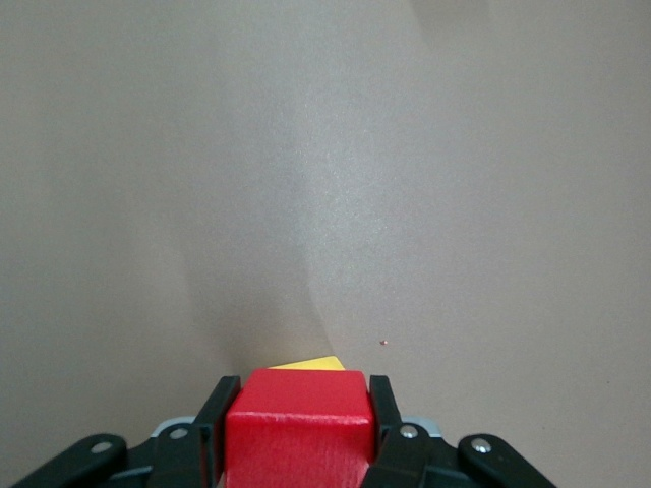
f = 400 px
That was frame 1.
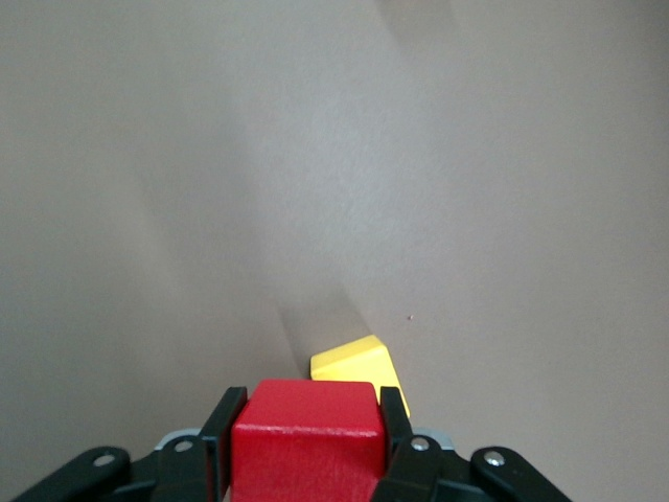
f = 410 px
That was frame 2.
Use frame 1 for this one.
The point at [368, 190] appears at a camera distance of 24.4 centimeters.
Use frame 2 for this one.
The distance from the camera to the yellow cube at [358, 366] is 24.8 centimeters.
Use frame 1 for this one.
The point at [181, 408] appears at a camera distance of 22.4 centimeters.
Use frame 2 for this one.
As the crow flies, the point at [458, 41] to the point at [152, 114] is 23.5 centimeters.
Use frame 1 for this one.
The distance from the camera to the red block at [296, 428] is 12.2 centimeters.
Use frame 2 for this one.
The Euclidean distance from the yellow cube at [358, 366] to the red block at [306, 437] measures 12.6 centimeters.
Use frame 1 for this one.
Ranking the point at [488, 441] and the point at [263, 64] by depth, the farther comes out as the point at [263, 64].
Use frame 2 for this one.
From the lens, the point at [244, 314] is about 29.5 centimeters away.
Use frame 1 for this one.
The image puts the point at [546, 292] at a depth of 25.0 centimeters.
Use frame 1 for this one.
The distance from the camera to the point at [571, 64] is 26.5 centimeters.
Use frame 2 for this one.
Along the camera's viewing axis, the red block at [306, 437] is 12.4 centimeters out.
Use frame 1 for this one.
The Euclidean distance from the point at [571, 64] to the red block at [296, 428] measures 28.9 centimeters.
